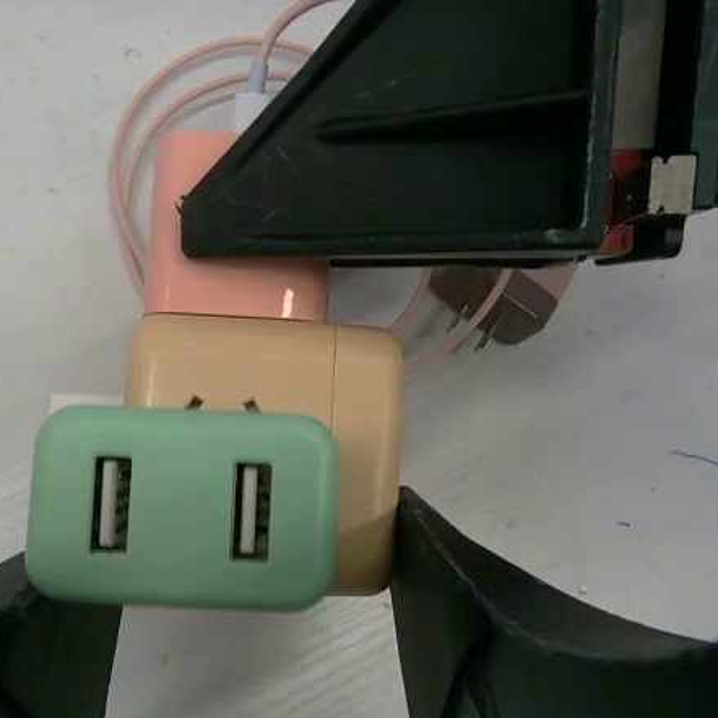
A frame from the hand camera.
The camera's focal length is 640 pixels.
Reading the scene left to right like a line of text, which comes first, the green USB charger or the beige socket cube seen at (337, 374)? the green USB charger
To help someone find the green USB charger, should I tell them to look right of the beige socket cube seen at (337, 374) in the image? no
